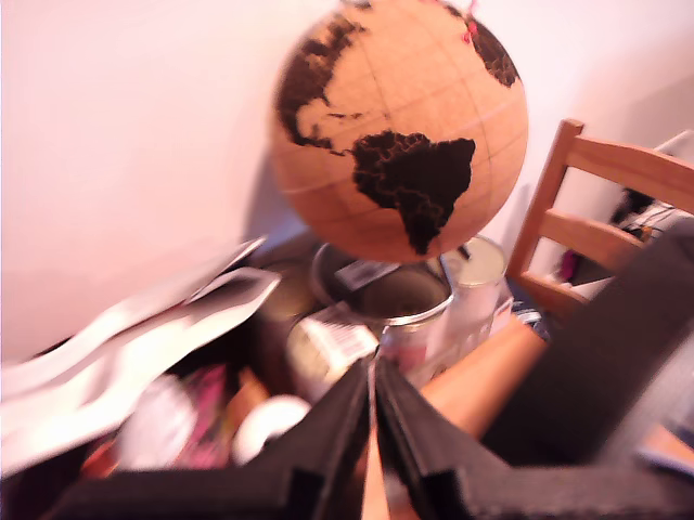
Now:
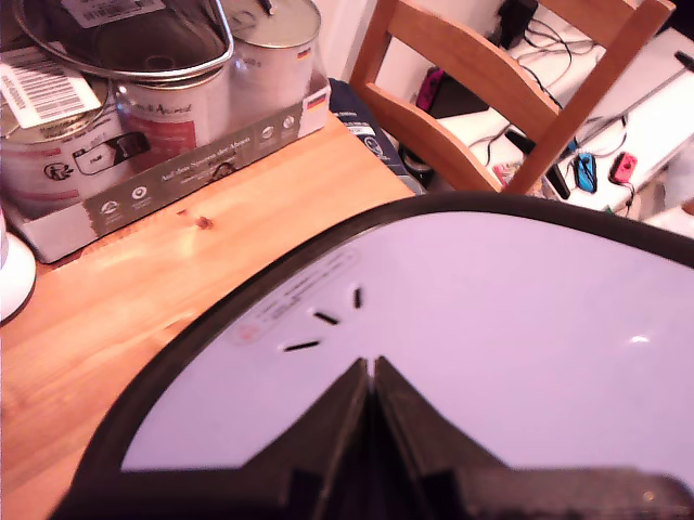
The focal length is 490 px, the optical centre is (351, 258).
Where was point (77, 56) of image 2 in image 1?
[356, 310]
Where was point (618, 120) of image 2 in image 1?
out of view
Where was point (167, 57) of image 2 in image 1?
[410, 303]
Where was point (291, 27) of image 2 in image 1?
[485, 267]
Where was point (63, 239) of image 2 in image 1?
hidden
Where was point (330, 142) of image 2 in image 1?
[510, 336]
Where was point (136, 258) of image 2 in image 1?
hidden
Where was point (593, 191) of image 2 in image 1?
out of view
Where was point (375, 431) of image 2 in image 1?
on the gripper
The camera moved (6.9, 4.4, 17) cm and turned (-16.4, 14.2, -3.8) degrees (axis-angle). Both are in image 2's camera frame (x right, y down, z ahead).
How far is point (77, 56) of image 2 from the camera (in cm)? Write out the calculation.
In image 1: (356, 310)
Lens distortion: small
With the camera's turn undone = (356, 310) rotated by (16.4, -14.2, 3.8) degrees = (232, 163)
Disparity in x = 232 − 77 = 155 px
Pixels from centre = 232 − 351 = -119 px
Depth = (focal length × move right − pixels from centre × move ahead) ÷ disparity = (490 × 6.9 − (-119) × 17) ÷ 155 = (3381 − (-2023)) ÷ 155 = 5404 ÷ 155 = 34.9 cm
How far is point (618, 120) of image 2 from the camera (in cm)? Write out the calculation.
In image 1: out of view, so can't triangulate
Depth ≈ 122.8 cm
